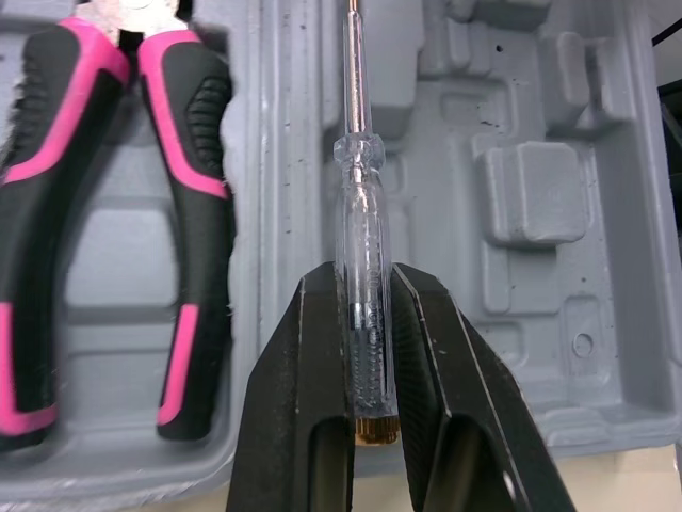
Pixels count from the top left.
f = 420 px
<question>is the camera less than 7.2 cm away from the spot at pixel (12, 339)</question>
<answer>no</answer>
<question>From the camera's point of view, how much farther is the spot at pixel (449, 43) than the spot at pixel (110, 468)?</question>
<answer>roughly 3.5 cm</answer>
<question>Estimate the true distance between the spot at pixel (449, 43) and the spot at pixel (110, 468).</question>
<answer>roughly 14.9 cm</answer>
